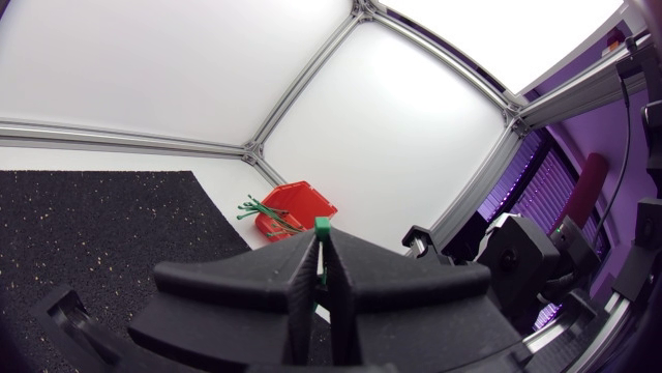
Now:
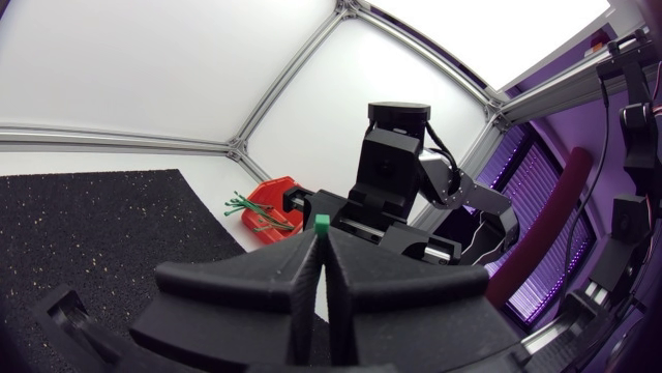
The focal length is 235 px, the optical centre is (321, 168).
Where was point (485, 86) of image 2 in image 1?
[503, 90]
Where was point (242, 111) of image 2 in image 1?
[258, 114]
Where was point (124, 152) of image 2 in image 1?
[137, 153]
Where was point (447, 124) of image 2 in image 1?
[465, 129]
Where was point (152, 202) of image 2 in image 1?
[163, 203]
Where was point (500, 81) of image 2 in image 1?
[517, 84]
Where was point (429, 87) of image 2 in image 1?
[448, 91]
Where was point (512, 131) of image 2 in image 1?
[529, 137]
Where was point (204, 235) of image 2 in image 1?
[215, 239]
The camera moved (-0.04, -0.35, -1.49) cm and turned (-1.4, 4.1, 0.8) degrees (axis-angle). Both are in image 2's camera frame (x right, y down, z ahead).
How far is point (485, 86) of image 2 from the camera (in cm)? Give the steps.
In image 1: (503, 90)
Lens distortion: too large to triangulate
Depth ≈ 64.7 cm
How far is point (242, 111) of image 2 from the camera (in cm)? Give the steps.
In image 1: (258, 114)
Lens distortion: small
Corrected for the turn = (258, 114) rotated by (1.4, -4.1, -0.8) degrees = (238, 108)
Disparity in x = 238 - 242 = -4 px, too small to triangulate
Depth ≈ 83.0 cm
